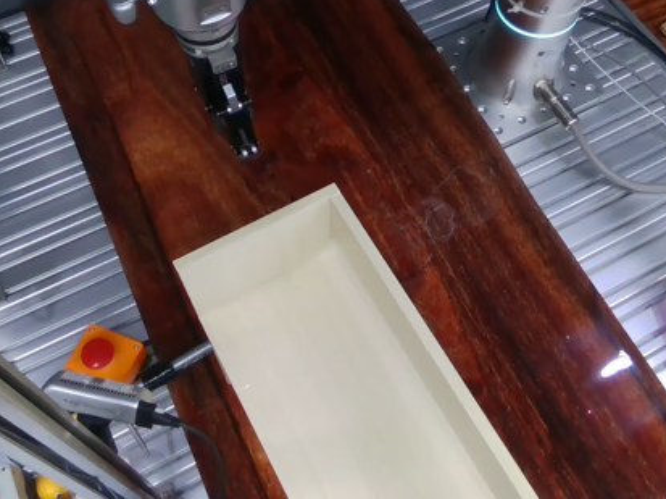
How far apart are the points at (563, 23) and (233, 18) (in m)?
0.532
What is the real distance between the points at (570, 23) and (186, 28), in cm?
59.3
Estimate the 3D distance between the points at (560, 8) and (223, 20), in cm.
51.7
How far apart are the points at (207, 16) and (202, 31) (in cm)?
2.0
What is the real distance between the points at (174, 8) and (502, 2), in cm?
54.5
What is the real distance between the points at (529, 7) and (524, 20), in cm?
2.6
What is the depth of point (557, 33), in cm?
107.8
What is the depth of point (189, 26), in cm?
73.8
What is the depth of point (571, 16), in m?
1.060
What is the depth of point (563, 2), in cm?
102.1
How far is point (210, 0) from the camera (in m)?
0.712
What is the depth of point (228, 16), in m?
0.745
